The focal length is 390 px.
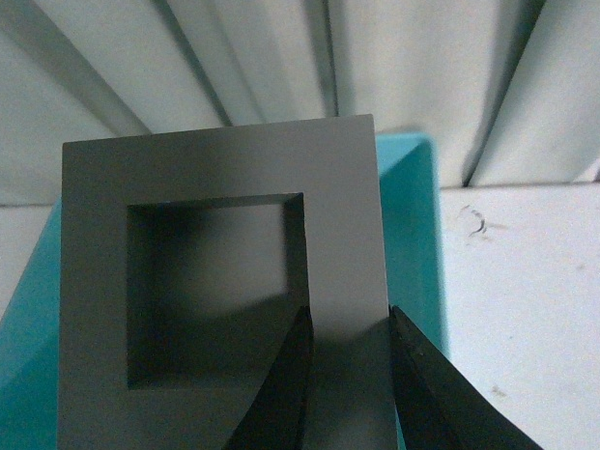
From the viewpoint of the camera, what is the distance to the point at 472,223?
1.118ft

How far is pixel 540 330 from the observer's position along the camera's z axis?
291 millimetres

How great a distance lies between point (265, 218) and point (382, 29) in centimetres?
14.7

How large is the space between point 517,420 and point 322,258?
266 mm

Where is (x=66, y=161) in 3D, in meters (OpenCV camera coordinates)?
(-0.062, -0.017, 0.102)

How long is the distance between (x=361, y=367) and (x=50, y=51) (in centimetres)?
30.4

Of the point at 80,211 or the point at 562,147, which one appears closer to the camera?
the point at 80,211

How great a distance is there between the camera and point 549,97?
23.7 centimetres

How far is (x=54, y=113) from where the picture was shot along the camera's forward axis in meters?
0.31

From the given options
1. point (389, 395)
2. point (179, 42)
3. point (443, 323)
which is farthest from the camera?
point (179, 42)

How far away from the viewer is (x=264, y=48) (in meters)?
0.22

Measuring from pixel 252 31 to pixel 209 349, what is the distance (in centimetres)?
17.3

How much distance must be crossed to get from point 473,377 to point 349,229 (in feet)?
0.84

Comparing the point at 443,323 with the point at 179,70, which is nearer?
the point at 443,323

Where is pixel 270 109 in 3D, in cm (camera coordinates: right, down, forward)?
(-2.1, -8.0, 26.9)

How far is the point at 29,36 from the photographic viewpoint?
0.26 m

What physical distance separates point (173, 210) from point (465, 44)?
0.647 ft

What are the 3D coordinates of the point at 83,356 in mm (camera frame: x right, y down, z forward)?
(-53, 33, 94)

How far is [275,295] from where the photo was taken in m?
0.11

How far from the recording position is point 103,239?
0.321 ft

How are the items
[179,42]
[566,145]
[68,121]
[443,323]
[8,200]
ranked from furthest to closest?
[8,200], [68,121], [566,145], [179,42], [443,323]

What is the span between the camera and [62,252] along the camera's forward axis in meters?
0.10

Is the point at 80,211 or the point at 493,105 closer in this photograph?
the point at 80,211
